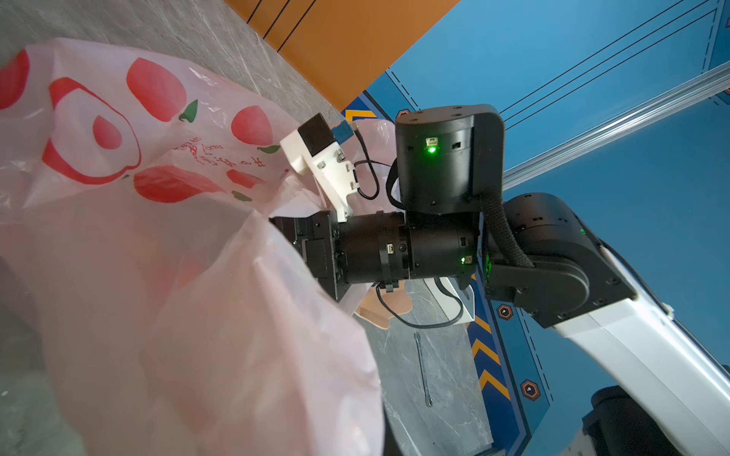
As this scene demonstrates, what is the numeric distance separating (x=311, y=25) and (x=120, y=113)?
48.7cm

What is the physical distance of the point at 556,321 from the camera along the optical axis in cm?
17.9

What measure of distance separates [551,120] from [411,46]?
503mm

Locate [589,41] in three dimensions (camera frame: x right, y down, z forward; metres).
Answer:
(0.551, -0.403, 0.602)

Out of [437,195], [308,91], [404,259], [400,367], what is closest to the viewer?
[437,195]

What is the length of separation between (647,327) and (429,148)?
7.05 inches

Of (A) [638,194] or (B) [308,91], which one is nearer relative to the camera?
(B) [308,91]

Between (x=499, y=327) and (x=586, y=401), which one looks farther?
(x=499, y=327)

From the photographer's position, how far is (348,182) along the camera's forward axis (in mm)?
233

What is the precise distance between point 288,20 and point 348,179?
49.6cm

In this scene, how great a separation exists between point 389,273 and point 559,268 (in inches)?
4.34

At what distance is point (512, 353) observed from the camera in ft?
2.47

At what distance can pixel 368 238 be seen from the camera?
204 millimetres

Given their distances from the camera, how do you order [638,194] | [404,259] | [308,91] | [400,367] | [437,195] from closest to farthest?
1. [437,195]
2. [404,259]
3. [400,367]
4. [308,91]
5. [638,194]

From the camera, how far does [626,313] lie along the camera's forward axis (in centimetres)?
16.5

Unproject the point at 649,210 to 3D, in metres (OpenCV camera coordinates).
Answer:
(0.772, -0.032, 0.671)

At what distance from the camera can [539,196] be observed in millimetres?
206

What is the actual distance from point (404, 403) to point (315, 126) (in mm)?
465

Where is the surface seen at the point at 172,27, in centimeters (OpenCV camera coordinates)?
(-26.9, -26.9, 37.4)

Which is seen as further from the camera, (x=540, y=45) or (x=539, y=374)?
(x=539, y=374)

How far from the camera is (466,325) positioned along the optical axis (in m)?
0.81

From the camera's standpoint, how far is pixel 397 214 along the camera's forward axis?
214 millimetres

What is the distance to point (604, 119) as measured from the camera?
2.522ft
